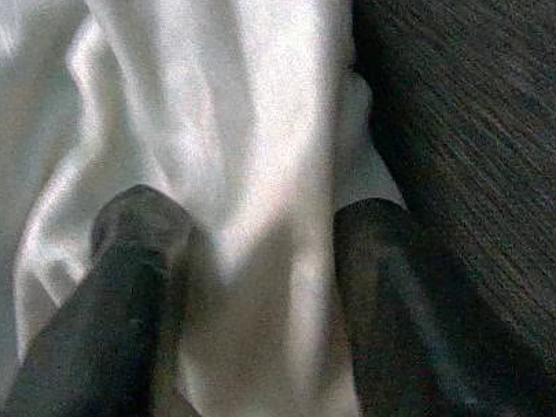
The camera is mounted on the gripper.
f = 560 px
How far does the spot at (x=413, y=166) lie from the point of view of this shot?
132 mm
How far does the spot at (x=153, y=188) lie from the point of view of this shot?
101 mm
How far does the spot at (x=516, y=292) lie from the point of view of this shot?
119 mm
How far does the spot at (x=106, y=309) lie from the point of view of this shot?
65 mm
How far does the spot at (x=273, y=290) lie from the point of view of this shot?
95 mm
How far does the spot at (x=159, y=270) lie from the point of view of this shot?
75 mm
